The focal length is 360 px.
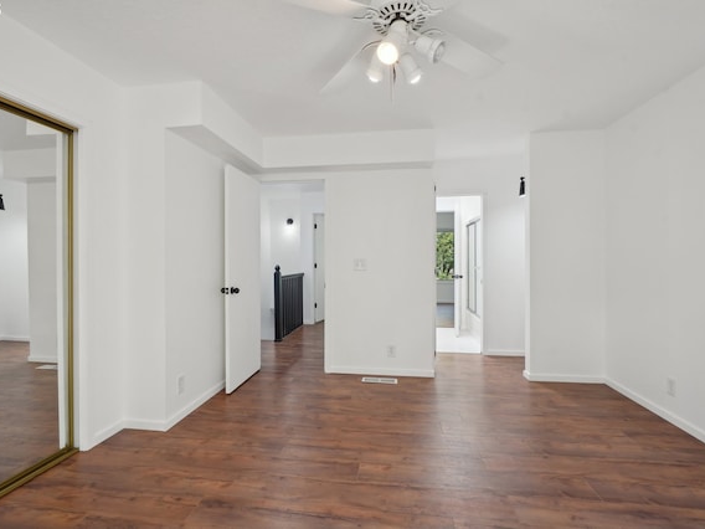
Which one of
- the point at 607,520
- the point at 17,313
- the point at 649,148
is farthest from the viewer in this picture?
the point at 649,148

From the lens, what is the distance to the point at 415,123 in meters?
3.31

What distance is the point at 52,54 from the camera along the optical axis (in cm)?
198

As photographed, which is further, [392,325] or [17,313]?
[392,325]

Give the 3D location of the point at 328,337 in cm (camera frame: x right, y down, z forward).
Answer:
(-26, 77, 385)

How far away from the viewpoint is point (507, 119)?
3.26 m

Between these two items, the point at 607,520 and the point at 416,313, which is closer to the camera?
the point at 607,520

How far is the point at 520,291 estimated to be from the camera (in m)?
4.55

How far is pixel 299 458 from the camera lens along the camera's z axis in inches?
84.2

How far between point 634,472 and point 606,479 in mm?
215

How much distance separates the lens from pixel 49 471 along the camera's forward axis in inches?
78.1

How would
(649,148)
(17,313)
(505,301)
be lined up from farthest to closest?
1. (505,301)
2. (649,148)
3. (17,313)

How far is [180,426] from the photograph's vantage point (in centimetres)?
254

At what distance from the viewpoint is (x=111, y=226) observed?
239 centimetres

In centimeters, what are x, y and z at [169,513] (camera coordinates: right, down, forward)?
(-86, 116, 167)

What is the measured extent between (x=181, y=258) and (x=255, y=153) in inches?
51.3

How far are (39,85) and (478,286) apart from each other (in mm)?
5121

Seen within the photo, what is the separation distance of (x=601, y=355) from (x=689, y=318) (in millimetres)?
1149

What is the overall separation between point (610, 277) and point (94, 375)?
13.9 feet

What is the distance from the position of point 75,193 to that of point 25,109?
1.61ft

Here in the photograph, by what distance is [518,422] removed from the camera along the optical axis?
8.76 ft

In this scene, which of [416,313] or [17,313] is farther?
[416,313]

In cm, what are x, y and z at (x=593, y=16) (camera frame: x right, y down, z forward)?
(122, -125, 187)
